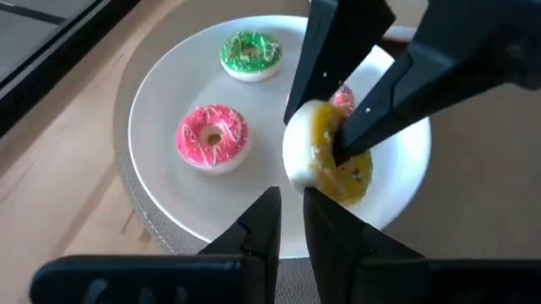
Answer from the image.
Let me know the depth of the pink-and-white donut at column 213, row 133.

Estimated at 7.3 in.

Let me know the depth of the green donut at column 250, row 53.

Estimated at 8.6 in.

Let me know the depth of the plate at column 204, row 201.

Estimated at 6.7 in.

need width of the pink-and-white donut at column 213, row 133

The pink-and-white donut at column 213, row 133: about 1.9 in.

need width of the green donut at column 250, row 53

Just about 1.9 in.

Work out how far the plate at column 204, row 201 is from the green donut at column 250, row 53.

Straight line: 4.9 in.

